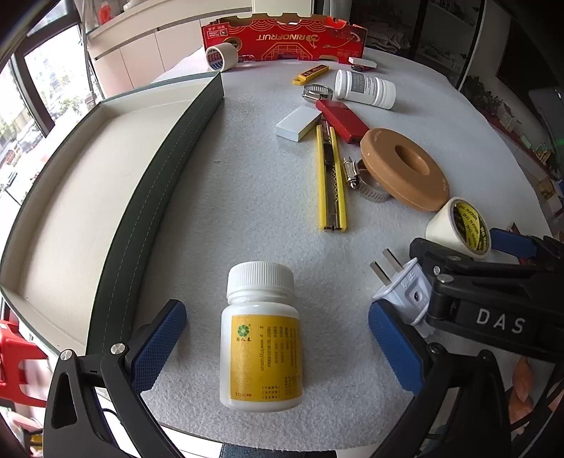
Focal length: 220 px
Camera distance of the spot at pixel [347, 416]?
It's about 82 mm away.

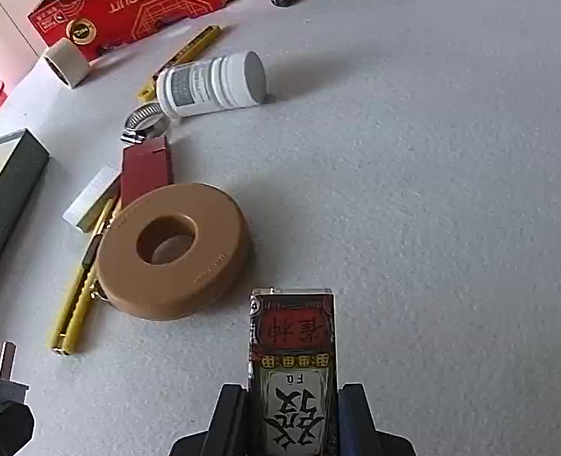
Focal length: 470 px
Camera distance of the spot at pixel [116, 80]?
It's about 428 mm away.

